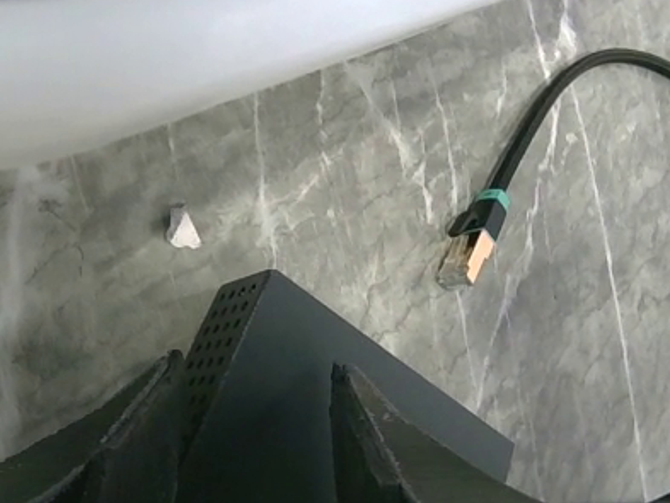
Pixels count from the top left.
What distance is the point at <290, 46> from the camera at in inches? Leave out the unit. 2.8
Find the distance between the point at <391, 55> and the camera. Answer in inches. Leave out the unit. 9.6
Find the real distance, not the image one, between the point at <266, 474> and the point at <433, 111>. Answer in inches. Leave out the unit. 6.1
From the camera, how far is the point at <63, 278> in inches? Leave out the unit. 6.0
Determine the distance from the point at <63, 278> to the point at <391, 55>. Answer in inches. Leave out the unit. 5.7
Please report the distance between the lens and the point at <155, 273>. Answer in inches. Leave out the unit. 6.6
Depth ordering question: the point at <418, 12> in front of the point at <266, 474> relative to the camera? Return a boolean. True
